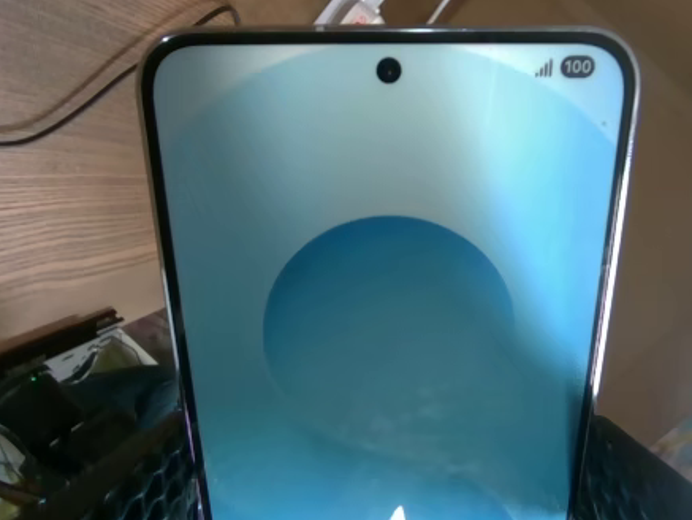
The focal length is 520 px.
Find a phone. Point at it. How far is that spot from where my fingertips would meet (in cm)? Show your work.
Where the fingertips would meet: at (383, 440), depth ≈ 9.5 cm
Phone: at (390, 164), depth ≈ 7.7 cm
Forward = object depth − fingertip depth = 7.7 − 9.5 = -1.8 cm
Right of the fingertips ≈ 0.1 cm
Down from the fingertips ≈ -4.8 cm
Distance = √(forward² + right² + down²) = √((-1.8)² + 0.1² + (-4.8)²) = 5.1 cm
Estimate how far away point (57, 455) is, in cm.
44.6
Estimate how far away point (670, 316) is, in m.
0.879
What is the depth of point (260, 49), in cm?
7.1
